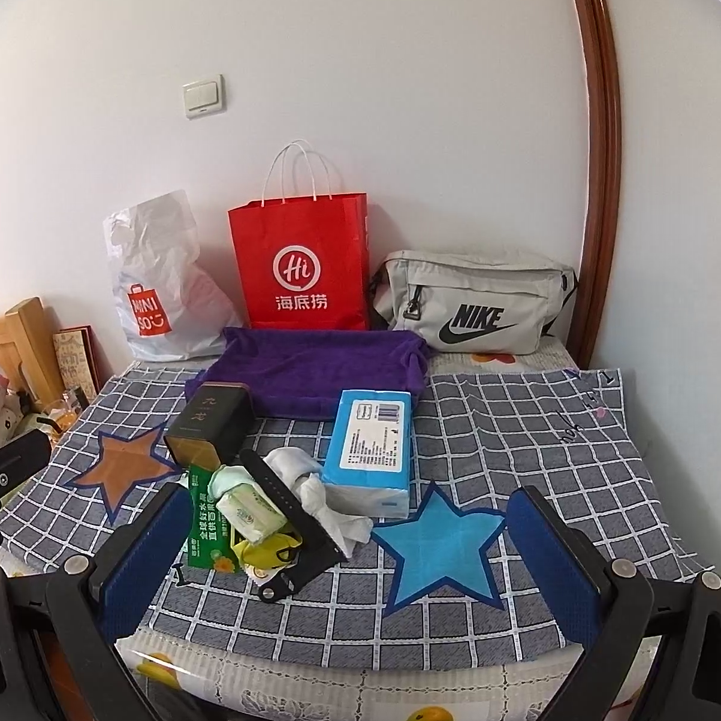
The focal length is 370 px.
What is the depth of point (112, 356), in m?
0.91
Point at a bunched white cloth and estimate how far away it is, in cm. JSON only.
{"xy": [319, 488], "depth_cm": 35.0}
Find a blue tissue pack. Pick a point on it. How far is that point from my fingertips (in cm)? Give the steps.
Where the fingertips would meet: at (353, 482), depth ≈ 12.9 cm
Blue tissue pack: at (373, 449), depth ≈ 39.3 cm
Forward = object depth − fingertip depth = 39.3 − 12.9 = 26.4 cm
Right of the fingertips ≈ 2.4 cm
Down from the fingertips ≈ 3.8 cm
Straight-line distance = √(forward² + right² + down²) = √(26.4² + 2.4² + 3.8²) = 26.8 cm
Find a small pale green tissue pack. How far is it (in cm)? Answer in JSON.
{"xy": [250, 509], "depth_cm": 32.3}
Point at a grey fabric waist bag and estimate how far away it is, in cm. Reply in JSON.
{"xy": [475, 311], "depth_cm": 61.3}
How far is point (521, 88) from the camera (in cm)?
49.6
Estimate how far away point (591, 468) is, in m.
0.40
